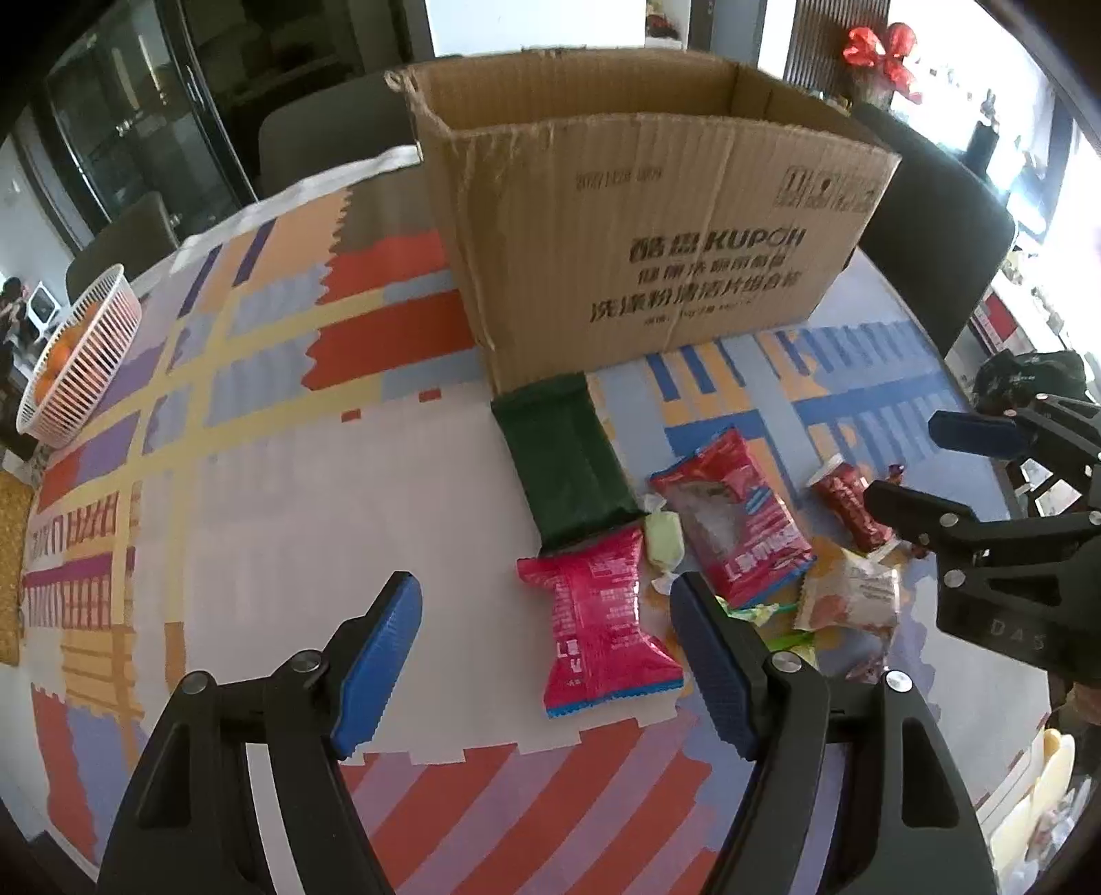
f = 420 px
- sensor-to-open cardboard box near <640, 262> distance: 6.4 inches
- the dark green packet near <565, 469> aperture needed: 1.9 inches
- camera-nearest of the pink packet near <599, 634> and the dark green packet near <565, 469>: the pink packet
